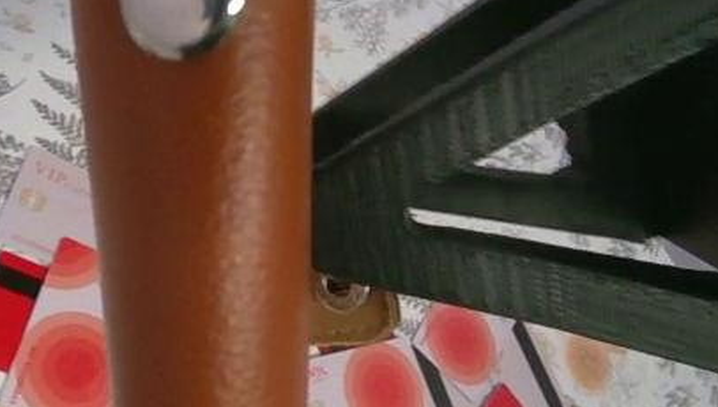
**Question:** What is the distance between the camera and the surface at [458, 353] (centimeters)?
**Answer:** 47.0 cm.

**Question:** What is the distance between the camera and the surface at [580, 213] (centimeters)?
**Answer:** 16.9 cm.

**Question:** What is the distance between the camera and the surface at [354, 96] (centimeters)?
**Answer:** 15.8 cm.

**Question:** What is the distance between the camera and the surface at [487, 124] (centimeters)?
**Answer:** 10.5 cm.

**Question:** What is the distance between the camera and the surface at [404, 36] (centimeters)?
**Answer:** 55.6 cm.

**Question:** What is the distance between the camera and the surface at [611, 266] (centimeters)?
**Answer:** 11.1 cm.

